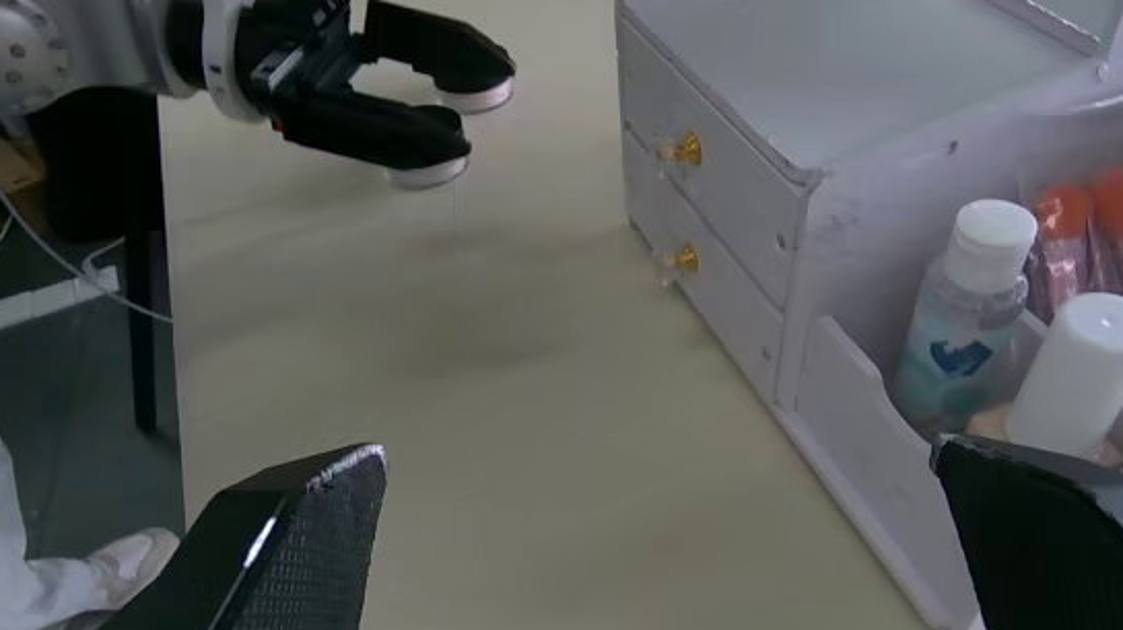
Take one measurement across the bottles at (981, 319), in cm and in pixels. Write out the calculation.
Physical size ≈ 3.3 cm
Edges: (918, 301), (1021, 331)
Apparent size = √((1021 − 918)² + (331 − 301)²) = 107 px
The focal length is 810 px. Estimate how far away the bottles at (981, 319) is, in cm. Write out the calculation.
Distance from the camera = focal length × physical size ÷ apparent size = 810 × 3.3 ÷ 107 = 25.0 cm
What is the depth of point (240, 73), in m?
0.34
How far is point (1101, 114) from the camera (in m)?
0.30
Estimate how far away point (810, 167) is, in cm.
27.0
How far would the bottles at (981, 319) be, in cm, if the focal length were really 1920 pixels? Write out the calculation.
Distance from the camera = focal length × physical size ÷ apparent size = 1920 × 3.3 ÷ 107 = 59.2 cm
